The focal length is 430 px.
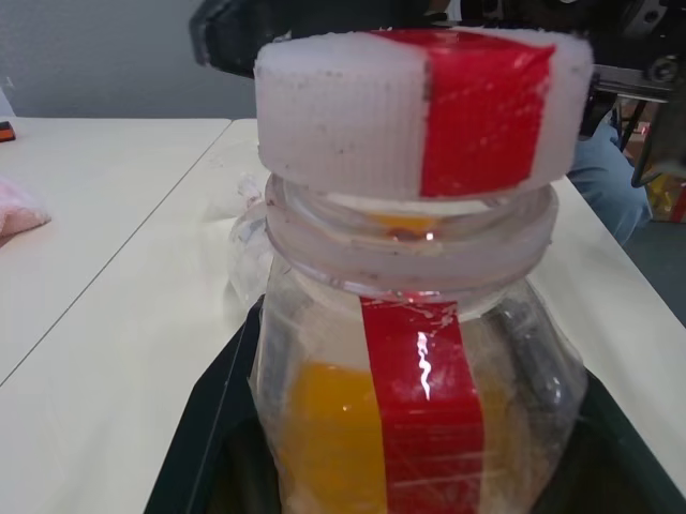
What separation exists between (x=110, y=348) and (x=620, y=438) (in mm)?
267

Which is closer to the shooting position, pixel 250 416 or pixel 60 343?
pixel 250 416

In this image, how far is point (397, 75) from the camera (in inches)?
2.53

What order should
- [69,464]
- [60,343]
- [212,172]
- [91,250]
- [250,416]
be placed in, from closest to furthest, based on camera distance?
[250,416], [69,464], [60,343], [91,250], [212,172]

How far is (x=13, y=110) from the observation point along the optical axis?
72.1cm

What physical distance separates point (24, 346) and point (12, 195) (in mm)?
244

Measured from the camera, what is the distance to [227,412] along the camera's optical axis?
0.200 ft

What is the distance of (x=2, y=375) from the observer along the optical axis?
9.45 inches

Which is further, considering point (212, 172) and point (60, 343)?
point (212, 172)

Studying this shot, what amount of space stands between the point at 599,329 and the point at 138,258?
1.089 ft

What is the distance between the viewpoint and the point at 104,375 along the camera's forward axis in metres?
0.24

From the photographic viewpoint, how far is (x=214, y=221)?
1.216 feet

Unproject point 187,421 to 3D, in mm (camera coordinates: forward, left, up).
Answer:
(62, 23, -24)

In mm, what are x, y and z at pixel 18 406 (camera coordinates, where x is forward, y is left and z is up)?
(223, 174, -78)

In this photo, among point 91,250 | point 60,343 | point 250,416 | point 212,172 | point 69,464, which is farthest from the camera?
point 212,172

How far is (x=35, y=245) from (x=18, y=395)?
173 mm

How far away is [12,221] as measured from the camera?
35.9cm

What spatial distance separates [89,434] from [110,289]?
120 mm

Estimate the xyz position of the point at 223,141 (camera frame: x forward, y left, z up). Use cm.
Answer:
(53.8, 15.4, 15.3)

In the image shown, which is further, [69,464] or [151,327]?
[151,327]

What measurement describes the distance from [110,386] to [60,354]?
48mm

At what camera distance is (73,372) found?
0.24 m

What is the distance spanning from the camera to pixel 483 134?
6.8 centimetres
